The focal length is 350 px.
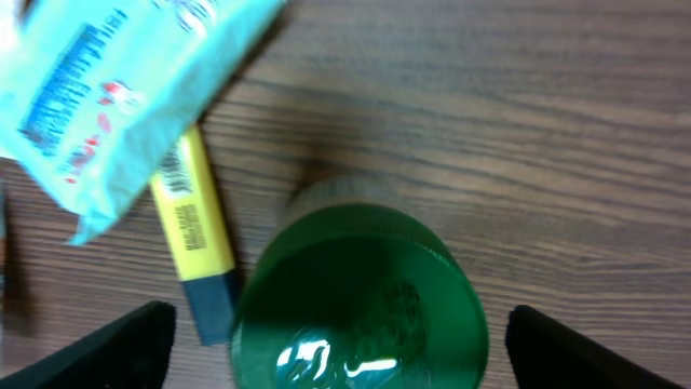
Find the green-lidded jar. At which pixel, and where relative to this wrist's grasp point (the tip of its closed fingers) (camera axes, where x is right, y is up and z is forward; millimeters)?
(362,292), offset (5, 13, -18)

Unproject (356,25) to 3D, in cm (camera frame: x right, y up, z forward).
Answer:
(0.6, 7.2, 15.0)

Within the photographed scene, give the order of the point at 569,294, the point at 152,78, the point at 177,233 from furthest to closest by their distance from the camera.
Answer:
the point at 569,294
the point at 177,233
the point at 152,78

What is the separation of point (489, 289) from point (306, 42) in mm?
146

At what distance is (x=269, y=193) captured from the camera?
164 mm

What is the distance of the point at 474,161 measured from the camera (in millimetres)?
162

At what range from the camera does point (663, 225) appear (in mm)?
169

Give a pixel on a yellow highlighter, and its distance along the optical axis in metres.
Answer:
[195, 231], 0.149 metres

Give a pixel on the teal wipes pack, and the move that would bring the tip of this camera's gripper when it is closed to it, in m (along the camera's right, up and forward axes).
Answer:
[120,76], offset (-0.077, 0.076, 0.026)

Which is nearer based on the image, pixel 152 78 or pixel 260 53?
pixel 152 78

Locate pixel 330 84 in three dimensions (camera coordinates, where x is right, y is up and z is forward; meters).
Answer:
(-0.005, 0.048, 0.155)

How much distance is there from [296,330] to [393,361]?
23 millimetres

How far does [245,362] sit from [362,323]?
2.8 cm

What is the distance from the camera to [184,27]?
117 millimetres

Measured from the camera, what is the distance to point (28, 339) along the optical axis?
178 millimetres

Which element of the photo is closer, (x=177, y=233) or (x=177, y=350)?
(x=177, y=233)

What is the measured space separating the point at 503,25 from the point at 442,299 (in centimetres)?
12.9

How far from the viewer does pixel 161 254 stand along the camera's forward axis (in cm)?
17.0

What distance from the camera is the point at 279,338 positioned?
7.8 centimetres

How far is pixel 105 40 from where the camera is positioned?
122mm
